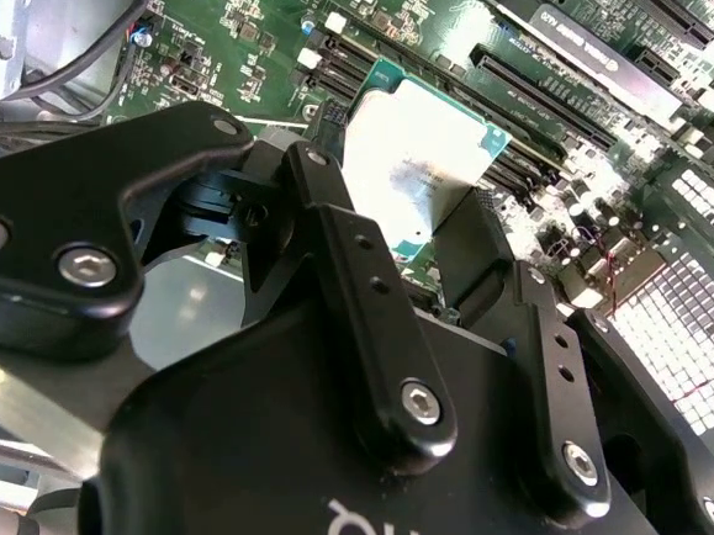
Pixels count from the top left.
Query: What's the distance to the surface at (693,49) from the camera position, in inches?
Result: From where the picture was taken, the surface at (693,49) is about 9.3 in away.
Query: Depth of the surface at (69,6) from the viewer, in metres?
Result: The range from the camera to the surface at (69,6) is 0.241 m.
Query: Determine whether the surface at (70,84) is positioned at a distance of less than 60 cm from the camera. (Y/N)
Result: Y
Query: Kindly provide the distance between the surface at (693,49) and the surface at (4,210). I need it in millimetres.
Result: The actual distance between the surface at (693,49) and the surface at (4,210) is close to 292 mm.
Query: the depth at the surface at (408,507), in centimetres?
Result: The surface at (408,507) is at a depth of 6.3 cm.
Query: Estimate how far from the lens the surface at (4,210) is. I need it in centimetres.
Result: Relative to the camera, the surface at (4,210) sits at a depth of 6.4 cm.
